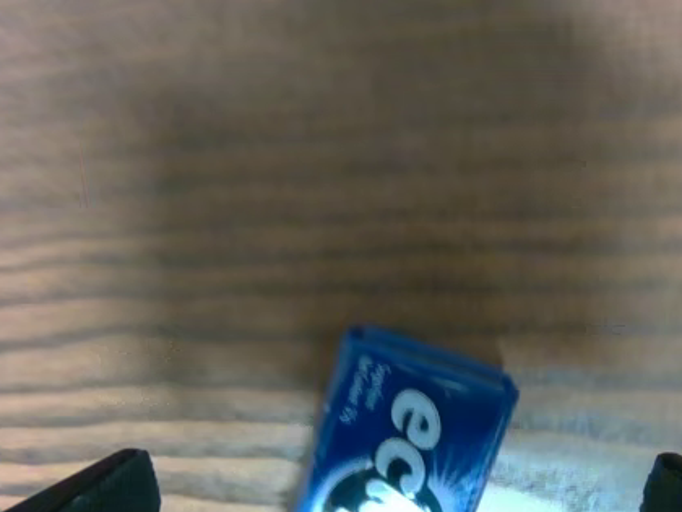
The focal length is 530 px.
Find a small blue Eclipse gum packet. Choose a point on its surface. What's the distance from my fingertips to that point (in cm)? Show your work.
Where the fingertips would meet: pixel (390, 480), depth ≈ 9.5 cm
Small blue Eclipse gum packet: pixel (418, 408), depth ≈ 10.8 cm
Ahead = object depth − fingertip depth = 10.8 − 9.5 = 1.3 cm
Right of the fingertips ≈ 0.5 cm
Down from the fingertips ≈ -1.0 cm
Straight-line distance = √(ahead² + right² + down²) = √(1.3² + 0.5² + (-1.0)²) = 1.7 cm
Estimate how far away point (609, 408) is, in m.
0.127
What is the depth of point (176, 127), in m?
0.130
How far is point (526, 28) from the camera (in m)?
0.121
